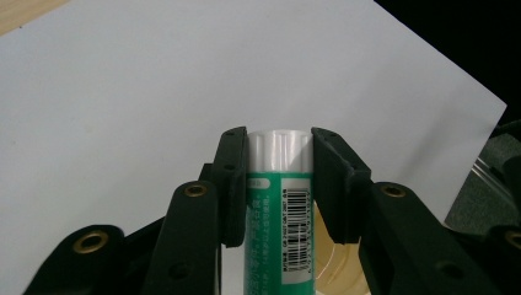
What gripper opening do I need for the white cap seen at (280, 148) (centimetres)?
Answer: approx. 1.3 centimetres
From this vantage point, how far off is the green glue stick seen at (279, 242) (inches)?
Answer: approx. 2.9 inches
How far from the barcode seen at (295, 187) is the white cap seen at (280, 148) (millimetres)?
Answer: approx. 13 millimetres
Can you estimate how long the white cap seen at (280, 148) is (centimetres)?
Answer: approx. 2.0 centimetres
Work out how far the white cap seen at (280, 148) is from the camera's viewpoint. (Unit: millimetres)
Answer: approx. 83 millimetres
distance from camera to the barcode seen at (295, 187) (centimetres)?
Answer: approx. 8.0 centimetres
